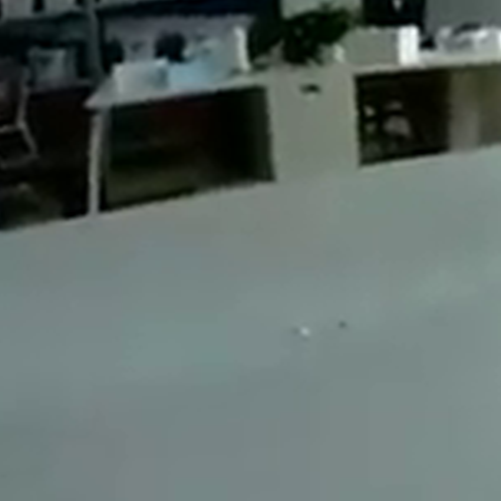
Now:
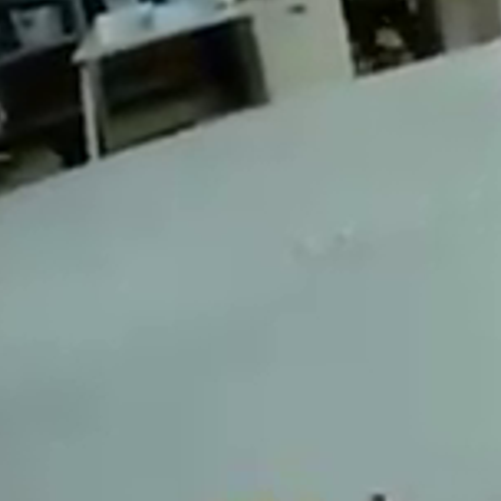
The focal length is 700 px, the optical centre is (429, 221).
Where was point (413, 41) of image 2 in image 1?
[422, 133]
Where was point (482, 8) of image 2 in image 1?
[493, 108]
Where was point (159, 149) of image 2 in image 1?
[162, 211]
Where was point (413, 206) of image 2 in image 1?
[412, 300]
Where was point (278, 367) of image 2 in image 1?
[268, 444]
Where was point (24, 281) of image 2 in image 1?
[19, 322]
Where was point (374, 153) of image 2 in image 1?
[377, 243]
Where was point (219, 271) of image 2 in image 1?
[215, 342]
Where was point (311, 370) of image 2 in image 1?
[300, 451]
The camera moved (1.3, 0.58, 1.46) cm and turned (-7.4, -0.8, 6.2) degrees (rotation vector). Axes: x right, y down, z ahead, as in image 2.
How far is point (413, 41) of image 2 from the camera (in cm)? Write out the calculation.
Same point in image 1: (422, 133)
Lens distortion: small
Corrected for the turn = (422, 133) rotated by (7.4, 0.8, -6.2) degrees = (417, 40)
Shift in x = 417 - 413 = 4 px, too small to triangulate
Estimated depth ≈ 399.6 cm
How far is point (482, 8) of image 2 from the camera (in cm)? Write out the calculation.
Same point in image 1: (493, 108)
Lens distortion: too large to triangulate
Estimated depth ≈ 340.2 cm
